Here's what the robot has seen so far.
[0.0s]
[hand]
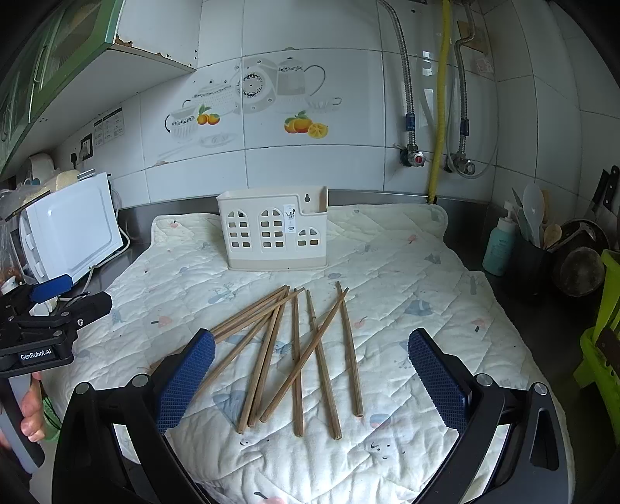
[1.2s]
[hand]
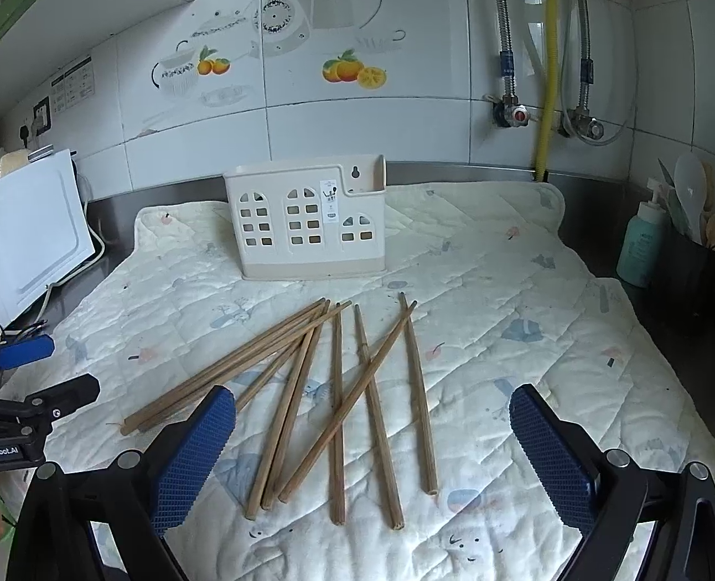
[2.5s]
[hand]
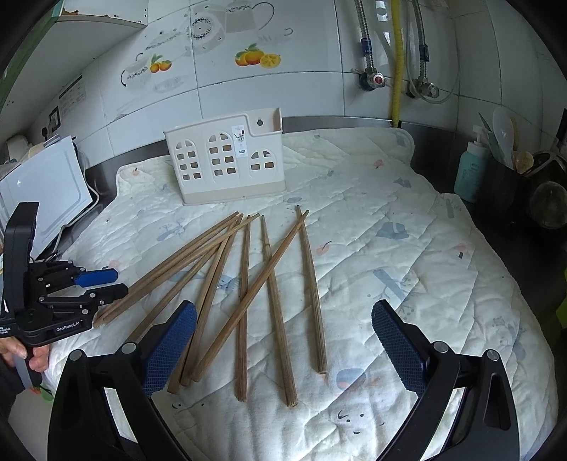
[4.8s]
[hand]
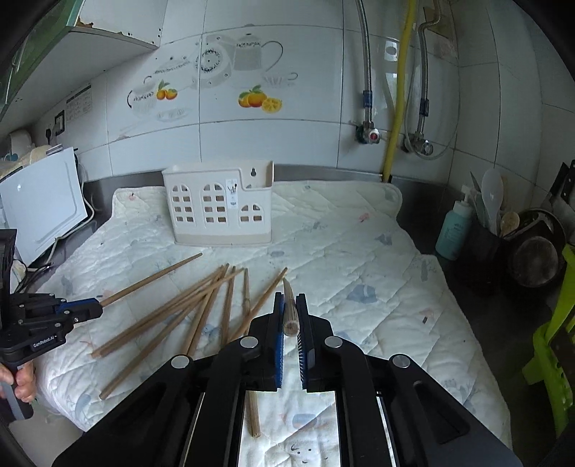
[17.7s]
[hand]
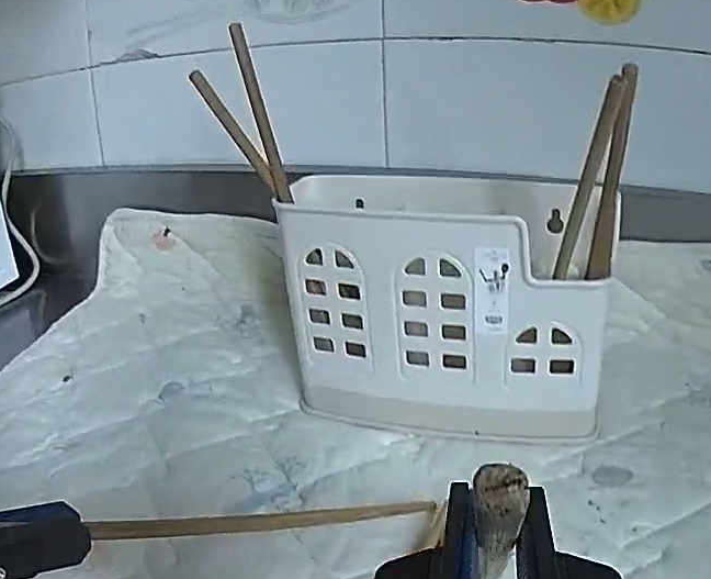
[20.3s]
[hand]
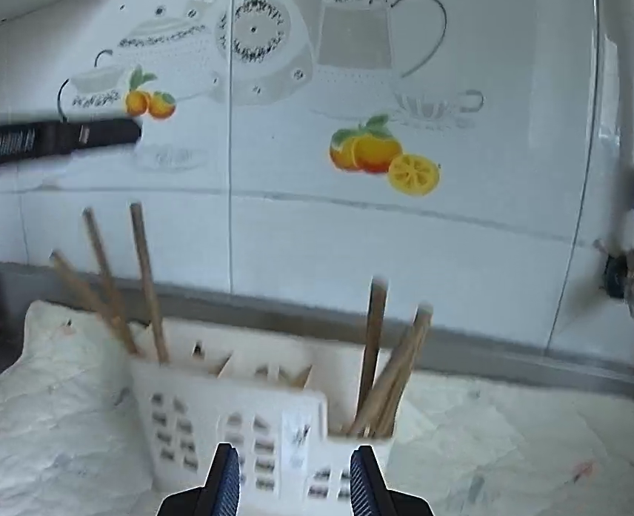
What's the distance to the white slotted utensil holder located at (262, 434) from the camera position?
11.2 inches.
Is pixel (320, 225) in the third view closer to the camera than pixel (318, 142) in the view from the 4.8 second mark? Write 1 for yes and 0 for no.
1
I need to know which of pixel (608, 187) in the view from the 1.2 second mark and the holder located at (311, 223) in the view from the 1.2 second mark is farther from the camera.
Pixel (608, 187) in the view from the 1.2 second mark.
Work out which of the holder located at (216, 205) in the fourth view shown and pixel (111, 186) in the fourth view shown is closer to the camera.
The holder located at (216, 205) in the fourth view shown.
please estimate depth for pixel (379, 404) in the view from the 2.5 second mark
4.1 inches.
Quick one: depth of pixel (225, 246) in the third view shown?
9.9 inches.
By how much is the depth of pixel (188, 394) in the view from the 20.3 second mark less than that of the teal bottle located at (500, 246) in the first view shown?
3.7 inches.
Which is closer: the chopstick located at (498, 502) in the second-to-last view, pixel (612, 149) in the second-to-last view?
The chopstick located at (498, 502) in the second-to-last view.
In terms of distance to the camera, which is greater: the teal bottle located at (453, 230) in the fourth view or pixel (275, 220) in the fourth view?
Pixel (275, 220) in the fourth view.
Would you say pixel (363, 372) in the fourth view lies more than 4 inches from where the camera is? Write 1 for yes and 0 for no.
0
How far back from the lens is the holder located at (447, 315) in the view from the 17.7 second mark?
14.7 inches.
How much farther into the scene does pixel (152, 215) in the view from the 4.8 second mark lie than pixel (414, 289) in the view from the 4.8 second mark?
8.2 inches.
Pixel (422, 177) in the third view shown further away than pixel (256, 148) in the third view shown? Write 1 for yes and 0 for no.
1
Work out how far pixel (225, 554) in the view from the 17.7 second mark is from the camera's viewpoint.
13.0 inches.
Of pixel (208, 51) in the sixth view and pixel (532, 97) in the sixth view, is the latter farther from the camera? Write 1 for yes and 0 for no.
0
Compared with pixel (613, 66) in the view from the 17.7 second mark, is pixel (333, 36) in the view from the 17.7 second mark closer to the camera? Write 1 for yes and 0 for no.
0
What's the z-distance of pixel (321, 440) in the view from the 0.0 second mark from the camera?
6.8 inches.
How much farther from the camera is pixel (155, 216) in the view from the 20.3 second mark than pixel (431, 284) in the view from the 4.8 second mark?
7.2 inches.
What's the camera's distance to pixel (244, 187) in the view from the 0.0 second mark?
22.1 inches.
